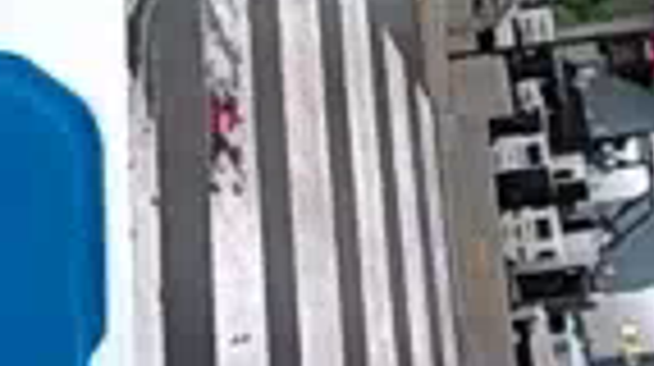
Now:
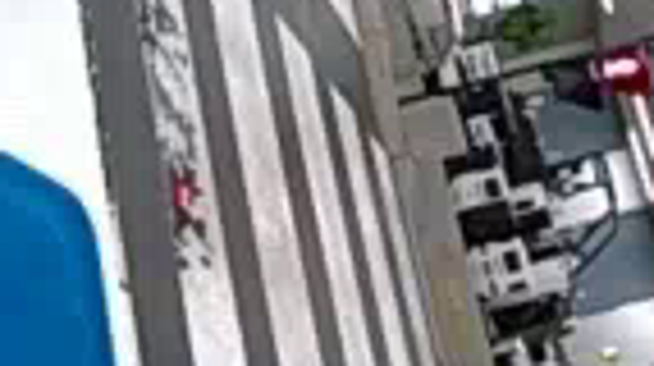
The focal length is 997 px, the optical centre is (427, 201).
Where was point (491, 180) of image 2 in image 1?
[534, 146]
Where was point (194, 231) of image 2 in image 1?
[229, 157]
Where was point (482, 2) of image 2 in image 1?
out of view
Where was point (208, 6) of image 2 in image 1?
out of view
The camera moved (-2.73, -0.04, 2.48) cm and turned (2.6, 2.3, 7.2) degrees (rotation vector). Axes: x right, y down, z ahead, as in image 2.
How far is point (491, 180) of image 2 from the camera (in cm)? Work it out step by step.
Same point in image 1: (534, 146)
Lens distortion: small
Corrected for the turn = (534, 146) rotated by (-2.6, -2.3, -7.2) degrees = (489, 181)
Parallax in x = 489 − 491 = -2 px, too small to triangulate
Depth by eye ≈ 829.9 cm
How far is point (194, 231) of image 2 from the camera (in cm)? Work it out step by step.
Same point in image 1: (229, 157)
Lens distortion: small
Corrected for the turn = (229, 157) rotated by (-2.6, -2.3, -7.2) degrees = (186, 230)
Parallax in x = 186 − 194 = -8 px, too small to triangulate
Depth by eye ≈ 292.4 cm
